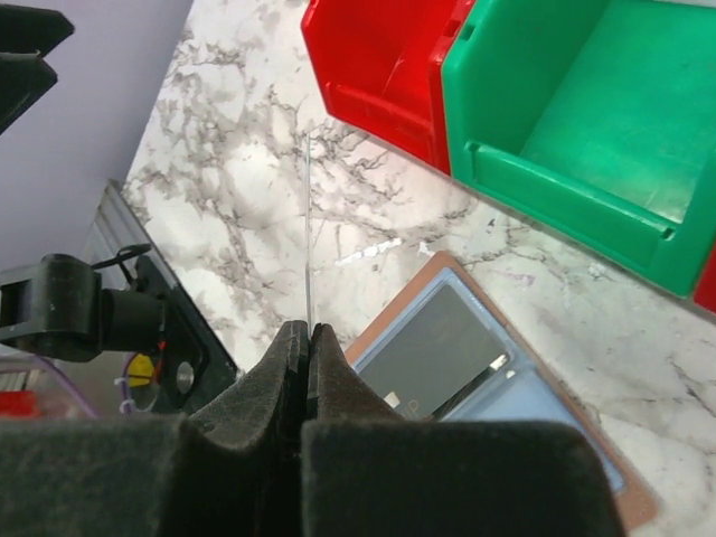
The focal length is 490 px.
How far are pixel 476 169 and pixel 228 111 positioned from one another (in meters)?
0.33

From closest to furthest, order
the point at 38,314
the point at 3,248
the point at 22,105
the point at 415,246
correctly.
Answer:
the point at 22,105, the point at 415,246, the point at 38,314, the point at 3,248

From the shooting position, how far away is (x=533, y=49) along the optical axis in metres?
0.23

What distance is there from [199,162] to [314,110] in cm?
18.0

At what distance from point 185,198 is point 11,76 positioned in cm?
32.5

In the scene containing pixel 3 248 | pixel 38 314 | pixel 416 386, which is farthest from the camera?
pixel 3 248

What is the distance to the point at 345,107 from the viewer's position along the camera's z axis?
31.7 centimetres

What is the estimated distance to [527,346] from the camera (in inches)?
9.88

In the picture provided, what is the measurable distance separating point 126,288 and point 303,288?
308 mm

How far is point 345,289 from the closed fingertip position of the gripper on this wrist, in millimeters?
194

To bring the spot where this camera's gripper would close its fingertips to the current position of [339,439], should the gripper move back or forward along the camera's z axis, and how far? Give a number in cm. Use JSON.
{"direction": "back", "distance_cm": 11.6}

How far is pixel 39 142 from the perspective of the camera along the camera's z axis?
600 mm

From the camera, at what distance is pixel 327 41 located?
29.8 cm

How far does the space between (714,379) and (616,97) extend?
133mm

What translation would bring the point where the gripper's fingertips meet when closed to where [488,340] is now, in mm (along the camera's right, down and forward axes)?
(82, 18, 109)

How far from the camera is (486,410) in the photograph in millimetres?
251

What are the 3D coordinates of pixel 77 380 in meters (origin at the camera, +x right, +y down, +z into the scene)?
(-0.380, 0.152, 0.632)

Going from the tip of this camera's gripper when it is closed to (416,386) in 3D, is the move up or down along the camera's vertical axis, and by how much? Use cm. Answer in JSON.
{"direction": "down", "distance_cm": 4.8}

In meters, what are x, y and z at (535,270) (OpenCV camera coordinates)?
(0.091, 0.001, 0.255)

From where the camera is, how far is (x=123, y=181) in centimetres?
69.0

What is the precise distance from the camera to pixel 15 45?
26.8 cm

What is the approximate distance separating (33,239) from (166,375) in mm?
350

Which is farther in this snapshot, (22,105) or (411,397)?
(411,397)

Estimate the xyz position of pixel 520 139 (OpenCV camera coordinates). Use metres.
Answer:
(0.085, -0.068, 0.259)

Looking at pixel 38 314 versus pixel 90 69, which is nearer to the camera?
pixel 38 314

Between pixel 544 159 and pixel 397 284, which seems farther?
pixel 397 284

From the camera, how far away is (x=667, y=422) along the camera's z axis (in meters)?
0.21
